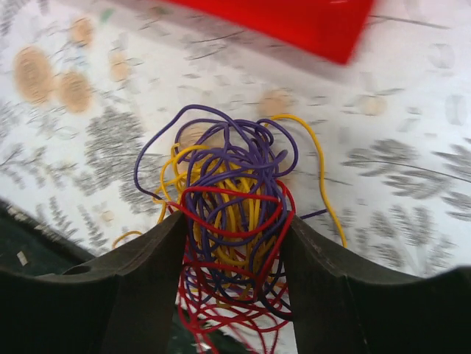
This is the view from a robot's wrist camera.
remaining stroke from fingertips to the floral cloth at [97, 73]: 10 cm
